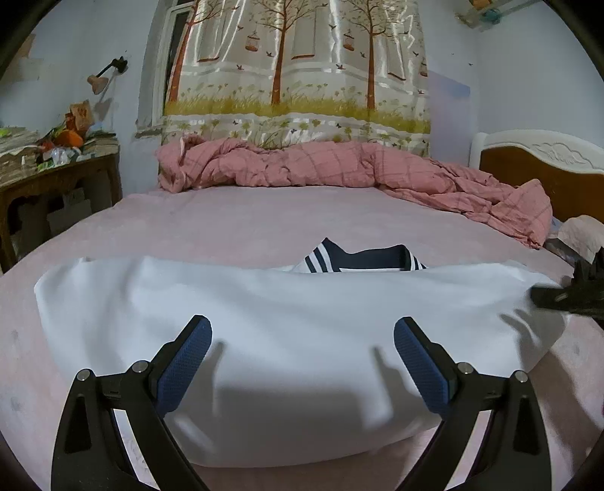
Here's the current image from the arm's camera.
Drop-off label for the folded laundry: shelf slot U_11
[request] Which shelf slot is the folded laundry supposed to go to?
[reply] The folded laundry should go to shelf slot U_11.
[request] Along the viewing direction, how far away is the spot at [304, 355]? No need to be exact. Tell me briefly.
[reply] Estimated at 5 inches.
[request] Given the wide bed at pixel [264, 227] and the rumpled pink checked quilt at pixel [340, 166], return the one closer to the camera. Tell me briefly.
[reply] The wide bed sits closer.
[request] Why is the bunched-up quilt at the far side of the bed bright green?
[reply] The bunched-up quilt is actually pink, not green.
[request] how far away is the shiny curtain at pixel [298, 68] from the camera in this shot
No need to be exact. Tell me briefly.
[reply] I'd say 36 inches.
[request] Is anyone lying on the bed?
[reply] No, nobody is.
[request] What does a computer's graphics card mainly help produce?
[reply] Images on the screen
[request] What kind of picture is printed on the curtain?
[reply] It shows trees with hanging birdcages above a strip of grass.
